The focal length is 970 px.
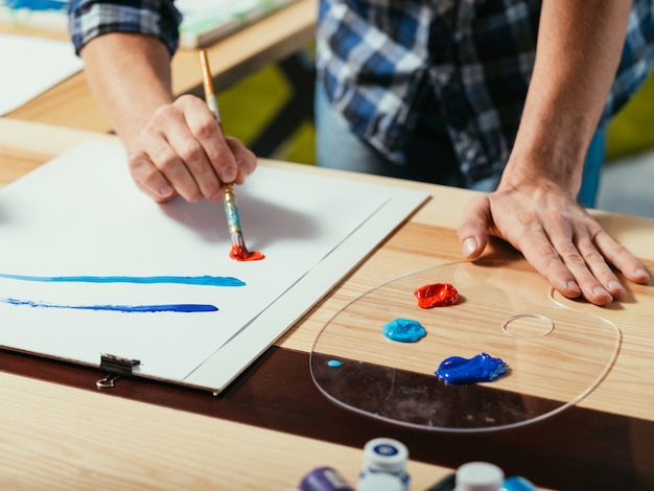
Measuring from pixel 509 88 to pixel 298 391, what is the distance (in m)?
0.78

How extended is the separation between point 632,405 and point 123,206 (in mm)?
638

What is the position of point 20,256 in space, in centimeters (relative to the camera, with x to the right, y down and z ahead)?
(-32, 1, 102)

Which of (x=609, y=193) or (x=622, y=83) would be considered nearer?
(x=622, y=83)

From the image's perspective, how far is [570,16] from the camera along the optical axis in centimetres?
113

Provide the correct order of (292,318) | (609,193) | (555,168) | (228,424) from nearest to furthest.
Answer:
(228,424), (292,318), (555,168), (609,193)

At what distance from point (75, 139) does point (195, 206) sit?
0.30 metres

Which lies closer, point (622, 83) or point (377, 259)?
point (377, 259)

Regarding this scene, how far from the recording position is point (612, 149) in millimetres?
3576

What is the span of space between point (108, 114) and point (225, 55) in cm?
40

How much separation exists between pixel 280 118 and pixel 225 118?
3.34ft

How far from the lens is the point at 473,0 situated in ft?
4.37

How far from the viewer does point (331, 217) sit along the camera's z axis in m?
1.10

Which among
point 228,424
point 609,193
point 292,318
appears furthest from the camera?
point 609,193

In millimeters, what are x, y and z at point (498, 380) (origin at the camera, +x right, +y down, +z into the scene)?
(142, 112, 800)

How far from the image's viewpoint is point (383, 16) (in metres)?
1.42

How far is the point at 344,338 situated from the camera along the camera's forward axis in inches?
34.1

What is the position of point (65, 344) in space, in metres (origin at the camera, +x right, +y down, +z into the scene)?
(-0.23, 0.09, 0.85)

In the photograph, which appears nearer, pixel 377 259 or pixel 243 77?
pixel 377 259

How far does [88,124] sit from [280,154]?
2.00 metres

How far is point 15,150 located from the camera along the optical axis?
1316 millimetres

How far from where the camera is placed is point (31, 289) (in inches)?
37.4

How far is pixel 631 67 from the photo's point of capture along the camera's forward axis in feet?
4.92
